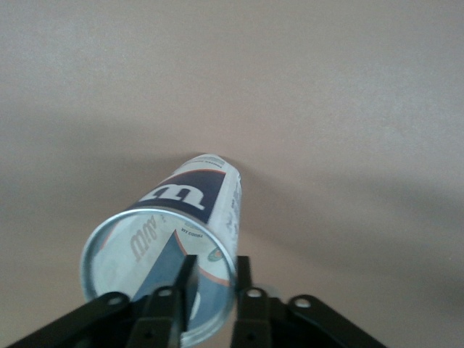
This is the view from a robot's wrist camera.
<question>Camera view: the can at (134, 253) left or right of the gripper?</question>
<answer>left</answer>
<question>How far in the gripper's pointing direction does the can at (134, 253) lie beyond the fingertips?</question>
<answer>about 19 mm</answer>
